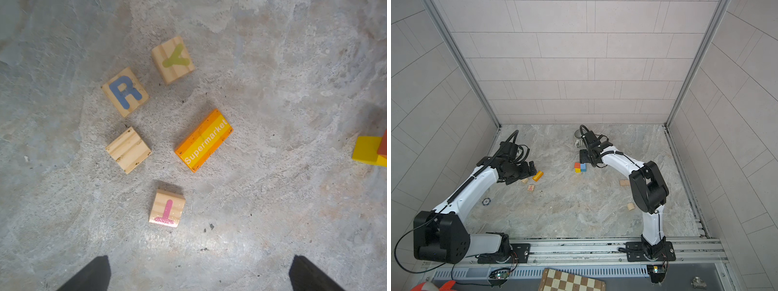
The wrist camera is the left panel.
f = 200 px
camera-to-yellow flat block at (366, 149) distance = 24 cm
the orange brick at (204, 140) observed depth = 19 cm
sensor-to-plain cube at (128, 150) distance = 18 cm
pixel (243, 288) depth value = 23 cm
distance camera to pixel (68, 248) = 19 cm
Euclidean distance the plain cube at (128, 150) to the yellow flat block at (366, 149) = 28 cm
